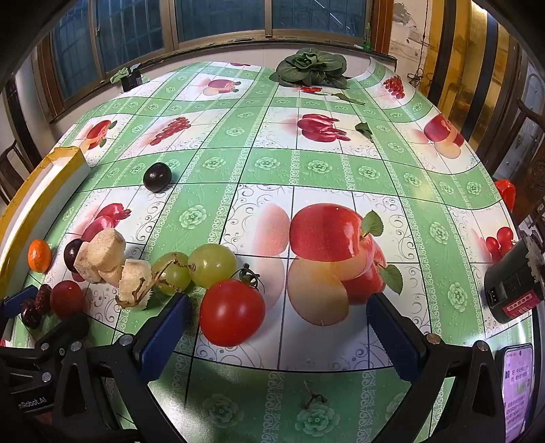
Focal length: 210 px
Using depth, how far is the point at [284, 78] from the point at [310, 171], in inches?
Just about 12.9 in.
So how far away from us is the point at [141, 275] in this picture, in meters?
Somewhere near 0.097 m.
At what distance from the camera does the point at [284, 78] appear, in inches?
Roughly 14.1 in.
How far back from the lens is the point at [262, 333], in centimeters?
Roughly 10.4 cm.
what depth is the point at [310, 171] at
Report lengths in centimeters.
The camera is 18.3 cm from the point at [310, 171].
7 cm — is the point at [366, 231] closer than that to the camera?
No.
